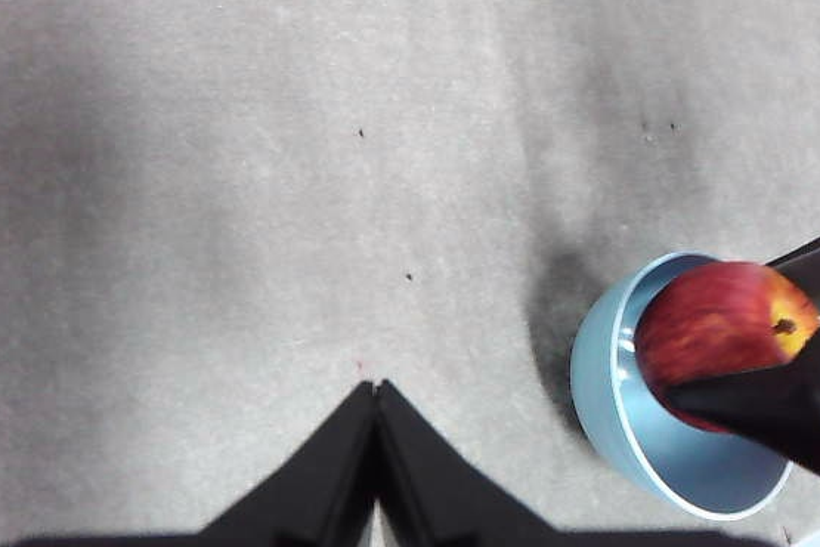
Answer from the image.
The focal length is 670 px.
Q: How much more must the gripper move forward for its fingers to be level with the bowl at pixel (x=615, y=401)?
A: 15.1 cm
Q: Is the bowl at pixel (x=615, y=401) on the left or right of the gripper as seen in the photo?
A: right
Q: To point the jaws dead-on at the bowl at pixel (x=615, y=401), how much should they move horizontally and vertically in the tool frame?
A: 10.4 cm right, 8.7 cm down
